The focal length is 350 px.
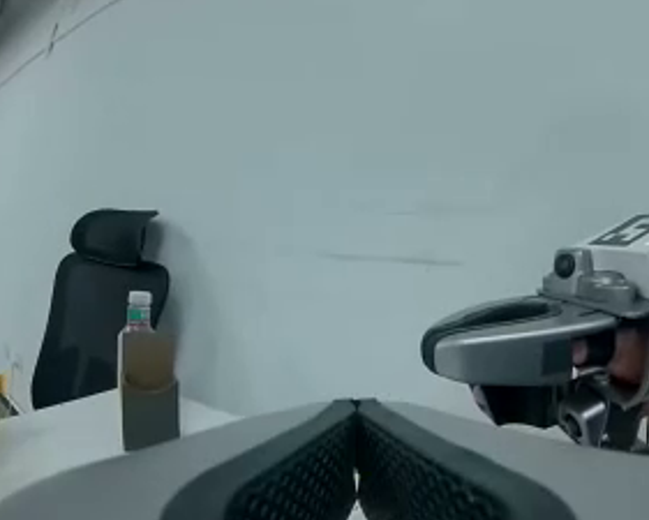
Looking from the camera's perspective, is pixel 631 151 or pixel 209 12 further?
pixel 209 12

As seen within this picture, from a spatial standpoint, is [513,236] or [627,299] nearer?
[627,299]

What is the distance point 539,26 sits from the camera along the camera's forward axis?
0.577 m

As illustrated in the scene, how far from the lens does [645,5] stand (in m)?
0.463

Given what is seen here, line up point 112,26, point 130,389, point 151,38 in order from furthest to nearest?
point 112,26 > point 151,38 > point 130,389

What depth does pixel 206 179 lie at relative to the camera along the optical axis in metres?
0.954

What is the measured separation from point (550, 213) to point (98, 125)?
1576 mm

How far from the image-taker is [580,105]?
550 mm

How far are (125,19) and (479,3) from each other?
56.89 inches

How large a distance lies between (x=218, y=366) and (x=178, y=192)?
513 mm

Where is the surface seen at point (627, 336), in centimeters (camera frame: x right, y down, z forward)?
(17.4, 4.8, 16.1)

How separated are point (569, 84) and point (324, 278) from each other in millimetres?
674

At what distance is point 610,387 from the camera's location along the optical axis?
17.2 cm

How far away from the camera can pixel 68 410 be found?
0.538 metres

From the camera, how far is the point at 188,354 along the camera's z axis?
3.185 feet

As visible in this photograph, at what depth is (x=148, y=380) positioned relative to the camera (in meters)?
0.511

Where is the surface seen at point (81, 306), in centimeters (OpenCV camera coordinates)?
(-73.2, 14.8, 95.5)

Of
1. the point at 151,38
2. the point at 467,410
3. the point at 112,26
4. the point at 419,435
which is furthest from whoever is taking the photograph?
the point at 112,26

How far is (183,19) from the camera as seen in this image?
1.051 m

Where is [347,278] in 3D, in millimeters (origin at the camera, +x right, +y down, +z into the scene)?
(50, 41, 764)

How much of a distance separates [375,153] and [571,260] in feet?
1.924

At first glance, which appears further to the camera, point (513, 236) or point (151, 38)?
point (151, 38)

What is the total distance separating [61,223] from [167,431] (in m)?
1.311
